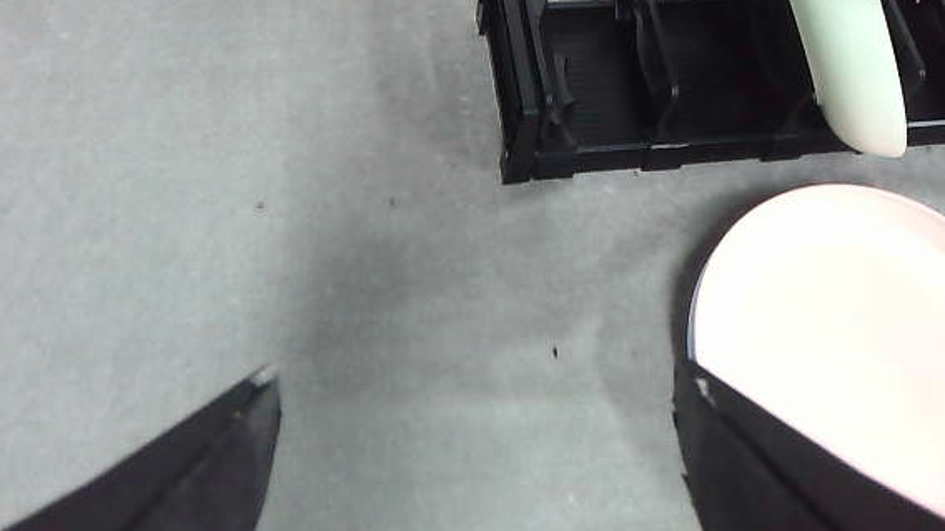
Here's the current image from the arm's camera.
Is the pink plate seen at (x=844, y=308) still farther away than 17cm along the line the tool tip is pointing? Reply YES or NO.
YES
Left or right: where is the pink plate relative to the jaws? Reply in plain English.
Relative to the gripper, the pink plate is on the right.
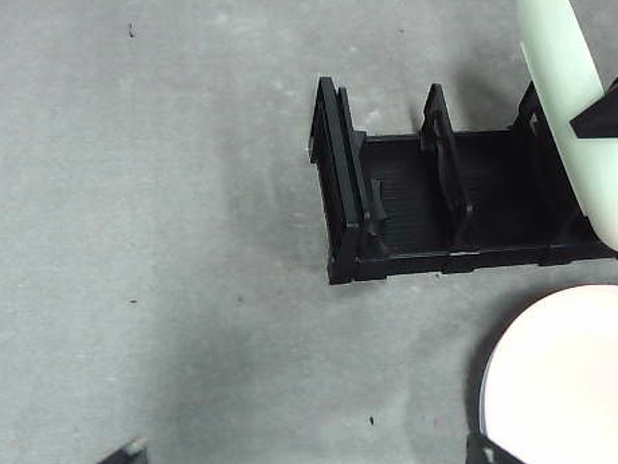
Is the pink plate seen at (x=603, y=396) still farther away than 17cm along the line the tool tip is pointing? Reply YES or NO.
YES
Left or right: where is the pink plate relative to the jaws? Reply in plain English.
Relative to the gripper, the pink plate is on the right.
